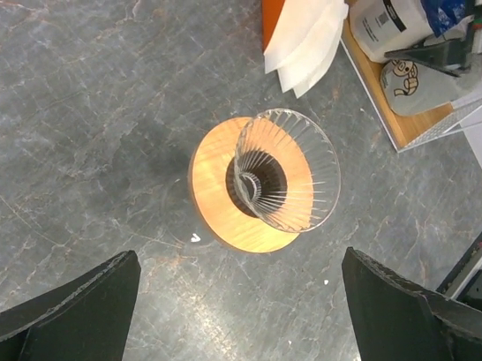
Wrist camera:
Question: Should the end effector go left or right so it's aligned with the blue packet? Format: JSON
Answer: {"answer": "right"}

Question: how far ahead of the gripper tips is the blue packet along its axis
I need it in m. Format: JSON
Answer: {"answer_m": 0.368}

